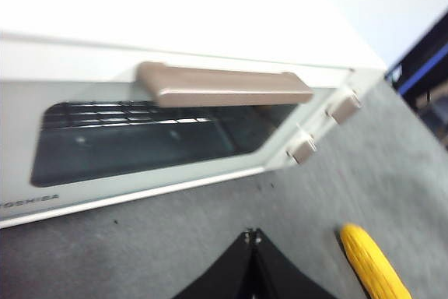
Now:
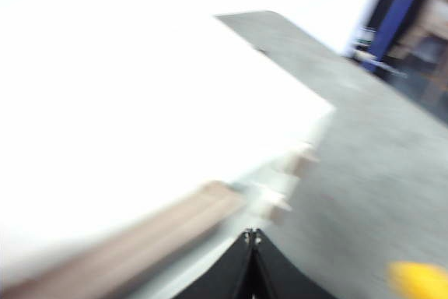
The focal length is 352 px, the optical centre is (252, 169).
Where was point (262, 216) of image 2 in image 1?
[289, 151]
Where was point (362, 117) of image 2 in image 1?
[383, 124]
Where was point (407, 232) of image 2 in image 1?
[398, 223]
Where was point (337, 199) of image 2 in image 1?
[345, 176]
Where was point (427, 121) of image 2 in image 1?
[437, 148]
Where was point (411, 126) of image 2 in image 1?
[422, 147]
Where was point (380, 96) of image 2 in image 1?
[402, 114]
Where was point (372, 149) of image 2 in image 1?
[384, 150]
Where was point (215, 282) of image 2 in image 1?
on the gripper
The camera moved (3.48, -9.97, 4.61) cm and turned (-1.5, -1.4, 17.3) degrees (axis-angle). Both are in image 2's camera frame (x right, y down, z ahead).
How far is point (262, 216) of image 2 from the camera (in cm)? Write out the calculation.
Same point in image 1: (289, 151)
Lens distortion: small
Without the rotation = (289, 151) rotated by (1.5, 1.4, -17.3) degrees = (289, 130)
Shift in y = 130 - 216 = -86 px
Pixels from centre = 130 - 169 = -39 px
Depth = (focal length × move down - pixels from centre × move ahead) / shift = (352 × (-9.97) - (-39) × 4.61) / (-86) = (-3509.44 - (-179.79)) / (-86) = -3329.65 / (-86) = 38.7 cm
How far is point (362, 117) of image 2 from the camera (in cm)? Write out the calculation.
Same point in image 1: (383, 124)
Lens distortion: small
Without the rotation = (383, 124) rotated by (1.5, 1.4, -17.3) degrees = (372, 75)
Shift in y = 75 - 117 = -42 px
Pixels from centre = 75 - 169 = -94 px
Depth = (focal length × move down - pixels from centre × move ahead) / shift = (352 × (-9.97) - (-94) × 4.61) / (-42) = (-3509.44 - (-433.34)) / (-42) = -3076.1 / (-42) = 73.2 cm
